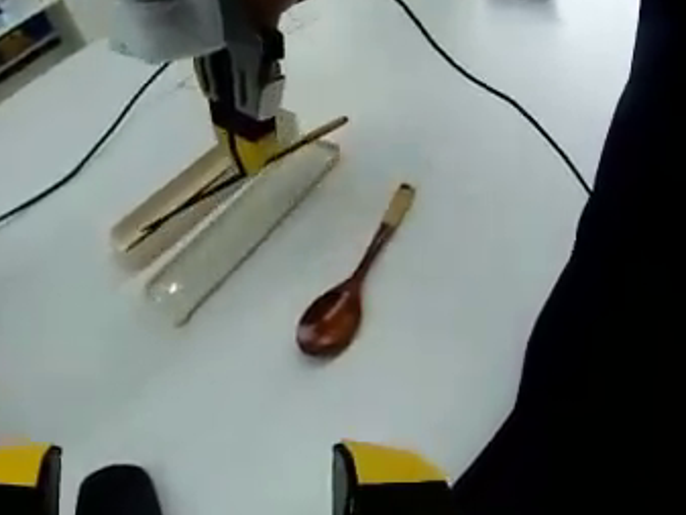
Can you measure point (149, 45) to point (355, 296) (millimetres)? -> Looks like 217 mm.
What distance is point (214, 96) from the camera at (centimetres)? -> Looks like 30.1 cm.
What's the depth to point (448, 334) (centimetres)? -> It's 30.1 cm away.
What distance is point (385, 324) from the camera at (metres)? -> Point (385, 324) sits about 0.312 m away.
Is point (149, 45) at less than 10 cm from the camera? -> no
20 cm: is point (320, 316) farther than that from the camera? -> yes
